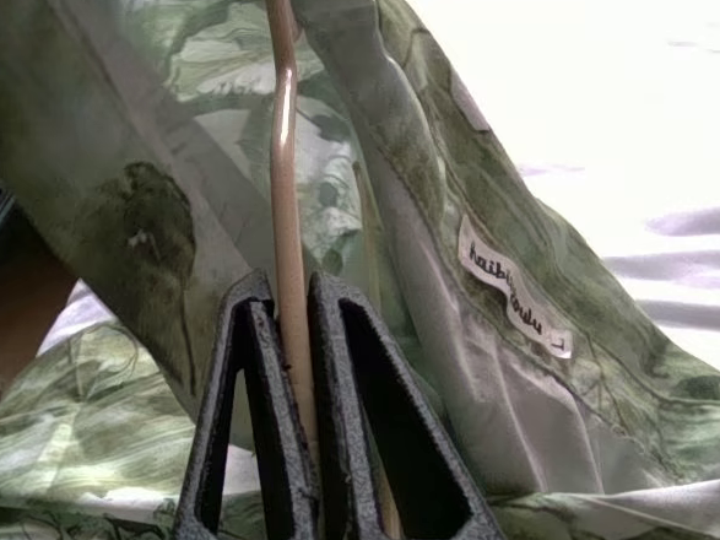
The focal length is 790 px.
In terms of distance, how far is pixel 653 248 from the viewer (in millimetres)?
394

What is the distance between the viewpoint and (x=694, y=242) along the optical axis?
393mm

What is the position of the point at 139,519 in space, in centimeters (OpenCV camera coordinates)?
(-9.2, 10.4, 31.5)

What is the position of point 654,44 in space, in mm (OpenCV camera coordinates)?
(186, -144, 557)

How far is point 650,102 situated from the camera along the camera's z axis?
505 mm

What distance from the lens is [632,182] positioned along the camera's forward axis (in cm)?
44.6

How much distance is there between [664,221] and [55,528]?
0.32 m

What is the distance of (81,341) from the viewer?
43.9 cm

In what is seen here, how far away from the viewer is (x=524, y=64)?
57.0 cm

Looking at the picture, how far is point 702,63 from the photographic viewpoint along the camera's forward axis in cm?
52.8

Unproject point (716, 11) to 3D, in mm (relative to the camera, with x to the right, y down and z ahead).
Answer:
(231, -168, 574)

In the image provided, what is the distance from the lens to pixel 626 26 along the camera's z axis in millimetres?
582

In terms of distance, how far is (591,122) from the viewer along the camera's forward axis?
1.638 feet
